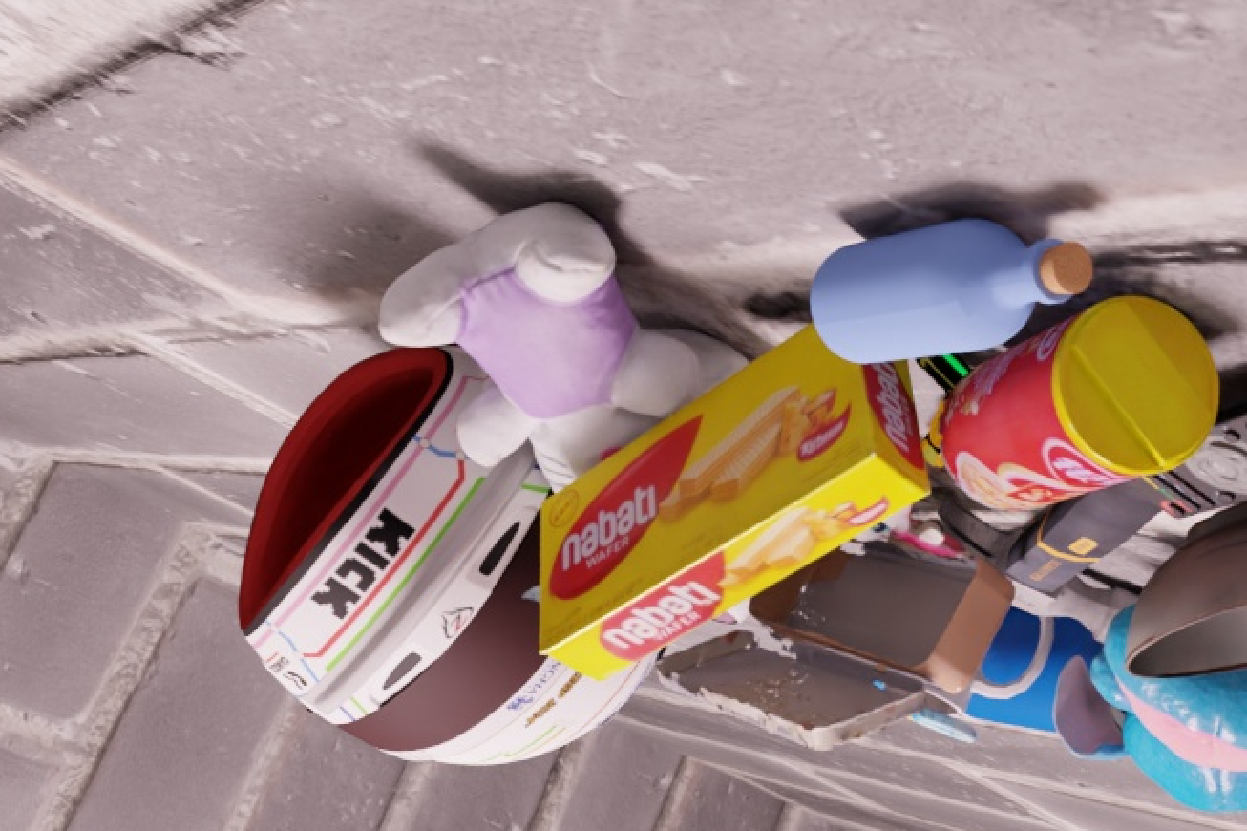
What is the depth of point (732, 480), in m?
0.77
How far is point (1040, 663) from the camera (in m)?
1.09
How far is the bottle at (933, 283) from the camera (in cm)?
64.5
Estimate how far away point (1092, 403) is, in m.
0.66
